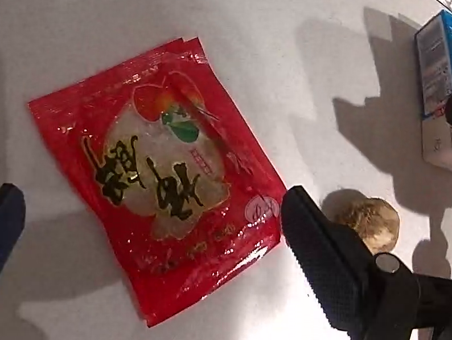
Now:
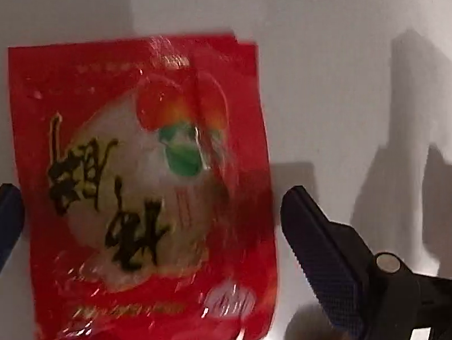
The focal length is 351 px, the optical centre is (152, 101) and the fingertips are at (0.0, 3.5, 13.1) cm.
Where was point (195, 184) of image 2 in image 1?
[199, 142]
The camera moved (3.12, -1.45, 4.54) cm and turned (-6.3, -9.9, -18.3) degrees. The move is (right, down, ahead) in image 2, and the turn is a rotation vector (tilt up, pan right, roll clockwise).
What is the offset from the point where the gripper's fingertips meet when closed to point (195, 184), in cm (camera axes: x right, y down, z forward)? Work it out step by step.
Same point in image 1: (199, 142)
Lens distortion: small
With the camera's turn undone = (199, 142) rotated by (6.3, 9.9, 18.3) degrees = (251, 127)
Parallax in y = 127 - 184 = -57 px
Pixels from centre = 127 - 101 = 26 px
Depth = (focal length * move down - pixels from centre * move ahead) / parallax = (351 * (-1.45) - 26 * 4.54) / (-57) = (-508.95 - 118.04) / (-57) = -626.99 / (-57) = 11.0 cm
Right of the camera = (x - centre x) * depth / focal length = (195 - 152) * 11.0 / 351 = 1.3 cm
Down from the camera = (y - centre y) * depth / focal length = (184 - 101) * 11.0 / 351 = 2.6 cm
From the fingertips = (right, down, depth) - fingertips = (1.3, 2.6, 11.0) - (0.0, 3.5, 13.1) = (1.3, -0.9, -2.1) cm
If I closed now, would that point be between the fingertips? maybe
